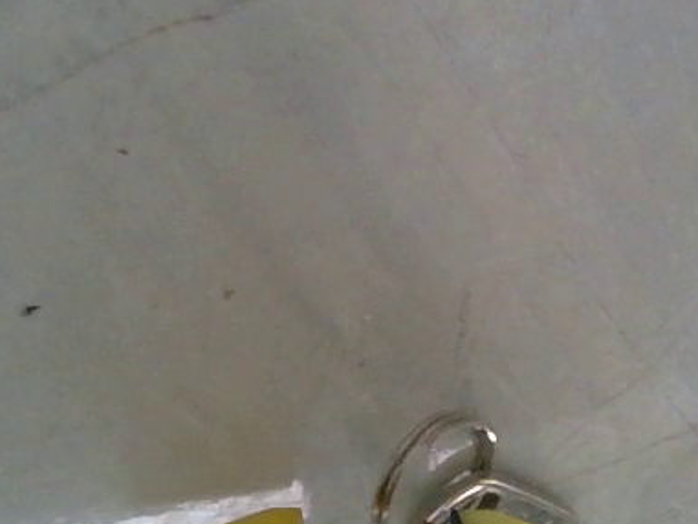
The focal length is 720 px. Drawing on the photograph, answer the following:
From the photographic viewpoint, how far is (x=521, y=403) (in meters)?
0.106

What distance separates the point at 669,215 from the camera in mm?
101

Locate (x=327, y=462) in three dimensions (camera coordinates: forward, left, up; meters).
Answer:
(0.103, 0.003, -0.029)

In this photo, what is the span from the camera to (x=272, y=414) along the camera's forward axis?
0.100 metres

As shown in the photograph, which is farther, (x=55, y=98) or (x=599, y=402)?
(x=599, y=402)

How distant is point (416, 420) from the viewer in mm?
104

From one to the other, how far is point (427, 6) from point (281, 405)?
5.6cm

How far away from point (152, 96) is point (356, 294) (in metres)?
0.036

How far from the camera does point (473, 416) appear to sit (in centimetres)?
10.5

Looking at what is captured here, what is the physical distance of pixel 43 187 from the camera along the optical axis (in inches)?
3.44

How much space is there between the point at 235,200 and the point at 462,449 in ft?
0.163

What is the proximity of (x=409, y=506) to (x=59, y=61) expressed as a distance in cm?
7.7

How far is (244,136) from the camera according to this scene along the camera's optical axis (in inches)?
3.52

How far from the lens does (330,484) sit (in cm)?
10.5

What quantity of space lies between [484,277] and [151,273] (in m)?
0.044

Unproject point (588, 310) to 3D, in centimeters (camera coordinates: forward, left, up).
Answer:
(10.3, -3.5, -0.7)

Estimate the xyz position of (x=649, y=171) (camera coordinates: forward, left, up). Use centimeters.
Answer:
(9.9, -4.2, 1.3)

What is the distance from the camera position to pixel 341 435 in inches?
4.04

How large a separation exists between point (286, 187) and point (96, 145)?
23 mm
